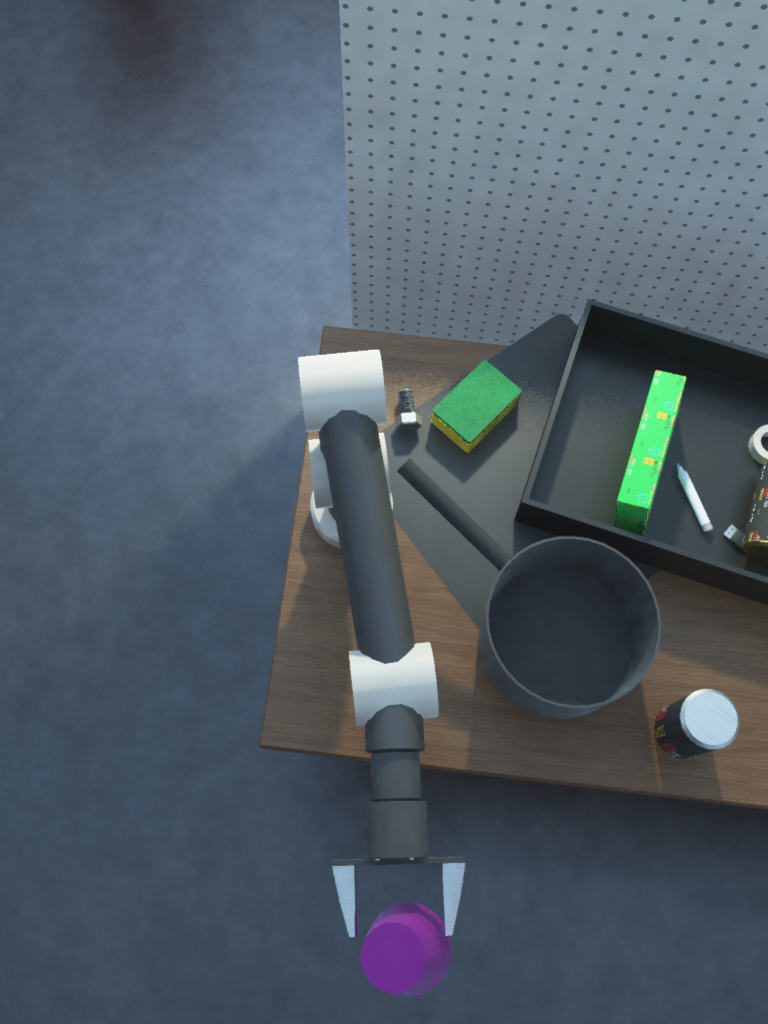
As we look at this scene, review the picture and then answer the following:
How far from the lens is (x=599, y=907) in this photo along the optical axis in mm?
1882

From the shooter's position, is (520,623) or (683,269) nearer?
(520,623)

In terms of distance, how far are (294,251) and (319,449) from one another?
4.154ft

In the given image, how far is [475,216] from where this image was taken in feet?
5.459

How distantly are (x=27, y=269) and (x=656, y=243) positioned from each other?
138.4cm

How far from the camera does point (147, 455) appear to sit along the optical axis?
2.155 metres

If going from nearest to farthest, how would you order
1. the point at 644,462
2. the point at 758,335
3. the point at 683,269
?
the point at 644,462 → the point at 683,269 → the point at 758,335

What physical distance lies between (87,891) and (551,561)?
1.145m

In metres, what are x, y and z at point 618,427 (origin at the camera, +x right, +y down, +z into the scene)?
(0.313, -0.113, 1.375)

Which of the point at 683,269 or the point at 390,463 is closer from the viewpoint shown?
the point at 390,463

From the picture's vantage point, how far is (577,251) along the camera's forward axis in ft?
5.652

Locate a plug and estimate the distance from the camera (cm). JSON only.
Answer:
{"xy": [734, 536], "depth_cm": 132.1}

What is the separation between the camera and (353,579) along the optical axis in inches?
42.53

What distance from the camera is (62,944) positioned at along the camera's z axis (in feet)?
6.081

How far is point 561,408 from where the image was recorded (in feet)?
4.537

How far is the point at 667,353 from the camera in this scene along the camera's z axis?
55.05 inches

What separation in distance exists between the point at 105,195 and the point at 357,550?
1611mm

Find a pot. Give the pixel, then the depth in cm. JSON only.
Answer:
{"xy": [558, 617], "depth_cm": 129.1}

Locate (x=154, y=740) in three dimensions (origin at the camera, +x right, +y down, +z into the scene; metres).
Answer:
(-0.438, 0.436, 1.969)
